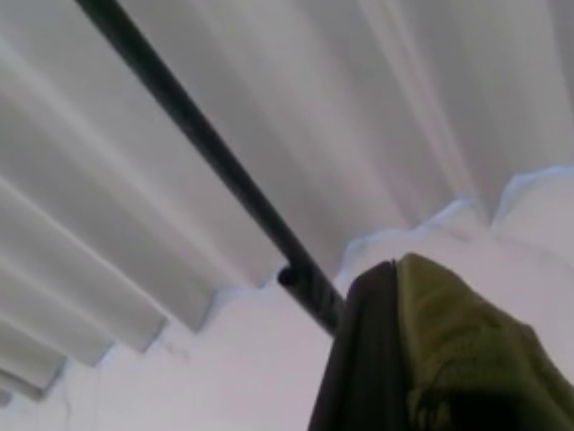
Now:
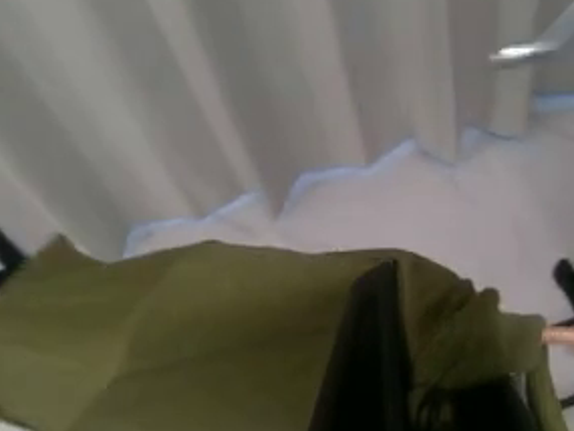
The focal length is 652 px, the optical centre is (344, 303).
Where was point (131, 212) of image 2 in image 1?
[349, 227]
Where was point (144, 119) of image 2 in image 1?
[363, 135]
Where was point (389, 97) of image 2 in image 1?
out of view
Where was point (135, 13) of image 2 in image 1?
[359, 34]
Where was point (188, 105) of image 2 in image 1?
[404, 118]
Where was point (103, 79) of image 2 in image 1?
[328, 101]
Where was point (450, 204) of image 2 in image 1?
out of view
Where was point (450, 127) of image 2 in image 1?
out of view
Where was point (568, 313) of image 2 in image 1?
out of view
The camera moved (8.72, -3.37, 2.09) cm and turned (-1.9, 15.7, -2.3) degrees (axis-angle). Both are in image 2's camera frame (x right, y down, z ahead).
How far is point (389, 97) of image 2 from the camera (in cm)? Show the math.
Match in image 1: out of view, so can't triangulate
Depth by eye ≈ 139.9 cm
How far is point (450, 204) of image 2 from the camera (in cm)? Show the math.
Match in image 1: out of view, so can't triangulate
Depth by eye ≈ 145.1 cm
